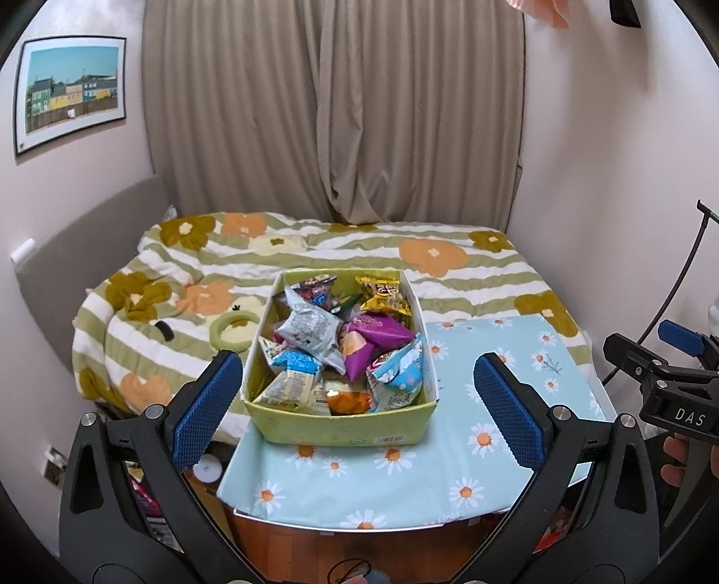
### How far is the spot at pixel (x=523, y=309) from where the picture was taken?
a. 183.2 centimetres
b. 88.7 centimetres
b

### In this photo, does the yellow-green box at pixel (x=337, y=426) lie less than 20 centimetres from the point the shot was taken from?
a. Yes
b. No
b

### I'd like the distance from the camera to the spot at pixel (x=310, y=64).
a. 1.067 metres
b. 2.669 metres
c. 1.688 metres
a

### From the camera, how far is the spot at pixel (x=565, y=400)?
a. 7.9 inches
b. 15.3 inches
b

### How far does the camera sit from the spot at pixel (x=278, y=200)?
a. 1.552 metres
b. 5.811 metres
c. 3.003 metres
a

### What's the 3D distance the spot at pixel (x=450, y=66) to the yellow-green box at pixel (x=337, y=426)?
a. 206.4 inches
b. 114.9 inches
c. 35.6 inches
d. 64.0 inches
d

